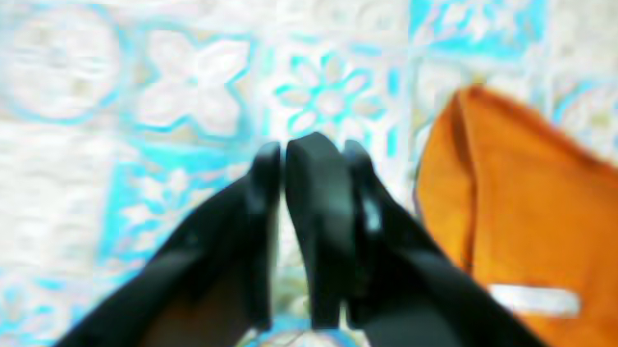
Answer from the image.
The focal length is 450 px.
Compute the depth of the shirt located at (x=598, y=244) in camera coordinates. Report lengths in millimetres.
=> Roughly 245 millimetres.
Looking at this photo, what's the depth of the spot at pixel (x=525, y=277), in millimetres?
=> 242 millimetres, roughly.
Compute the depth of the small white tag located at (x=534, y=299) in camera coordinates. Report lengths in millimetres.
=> It's roughly 239 millimetres from the lens.
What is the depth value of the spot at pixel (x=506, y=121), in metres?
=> That's 0.260 metres.
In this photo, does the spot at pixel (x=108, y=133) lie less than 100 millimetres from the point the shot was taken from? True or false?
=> false
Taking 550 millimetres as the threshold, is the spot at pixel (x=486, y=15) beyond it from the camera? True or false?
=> false
